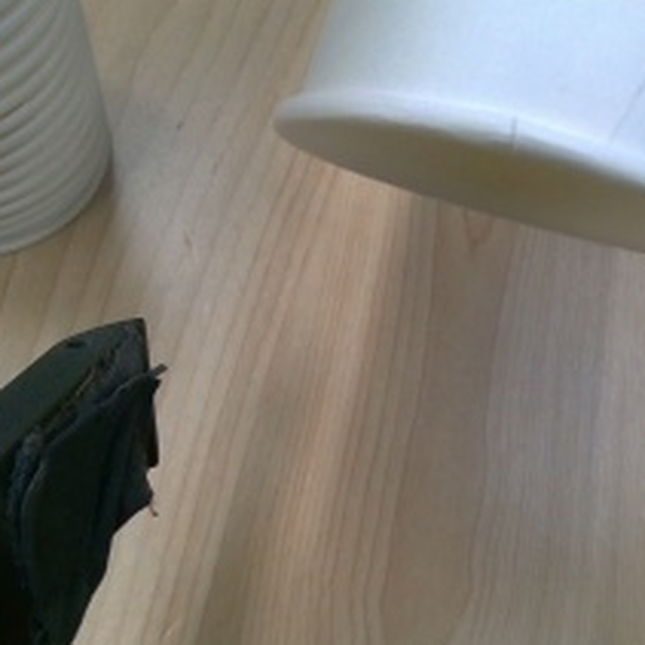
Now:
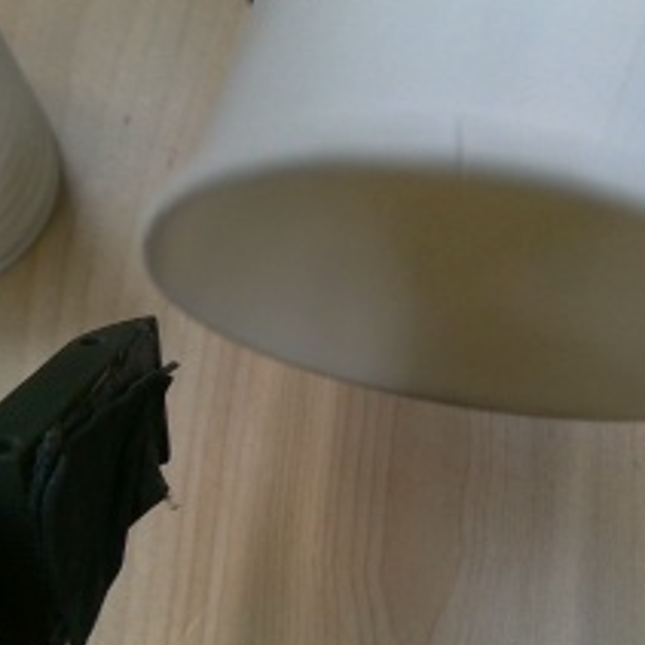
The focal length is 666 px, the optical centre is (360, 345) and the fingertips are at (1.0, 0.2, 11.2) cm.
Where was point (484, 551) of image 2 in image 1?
[493, 593]
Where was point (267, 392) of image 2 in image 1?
[282, 393]
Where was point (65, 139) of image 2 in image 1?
[119, 134]
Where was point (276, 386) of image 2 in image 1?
[291, 387]
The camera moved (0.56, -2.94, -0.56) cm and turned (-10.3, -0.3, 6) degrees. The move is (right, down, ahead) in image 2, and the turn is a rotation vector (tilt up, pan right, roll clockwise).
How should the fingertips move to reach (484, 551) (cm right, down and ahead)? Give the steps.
Match in image 1: (493, 593)
Lens distortion: small
Without the rotation = (493, 593) rotated by (10.3, 0.3, -6) degrees = (508, 450)
Parallax in y = 450 - 551 = -101 px
Pixels from centre = 450 - 345 = 105 px
Depth = (focal length * move down - pixels from centre * move ahead) / parallax = (666 * (-2.94) - 105 * (-0.56)) / (-101) = (-1958.04 - (-58.8)) / (-101) = -1899.24 / (-101) = 18.8 cm
Right of the camera = (x - centre x) * depth / focal length = (484 - 360) * 18.8 / 666 = 3.5 cm
Down from the camera = (y - centre y) * depth / focal length = (551 - 345) * 18.8 / 666 = 5.8 cm
Offset = (right, down, depth) - fingertips = (3.5, 5.8, 18.8) - (1.0, 0.2, 11.2) = (2.5, 5.6, 7.6) cm
Between the fingers? no
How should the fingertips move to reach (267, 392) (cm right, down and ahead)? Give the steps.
Match in image 1: (282, 393)
Lens distortion: small
Without the rotation = (282, 393) rotated by (10.3, 0.3, -6) degrees = (285, 281)
Parallax in y = 281 - 392 = -111 px
Pixels from centre = 281 - 345 = -64 px
Depth = (focal length * move down - pixels from centre * move ahead) / parallax = (666 * (-2.94) - (-64) * (-0.56)) / (-111) = (-1958.04 - 35.84) / (-111) = -1993.88 / (-111) = 18.0 cm
Right of the camera = (x - centre x) * depth / focal length = (267 - 360) * 18.0 / 666 = -2.5 cm
Down from the camera = (y - centre y) * depth / focal length = (392 - 345) * 18.0 / 666 = 1.3 cm
Offset = (right, down, depth) - fingertips = (-2.5, 1.3, 18.0) - (1.0, 0.2, 11.2) = (-3.5, 1.1, 6.8) cm
Between the fingers? no
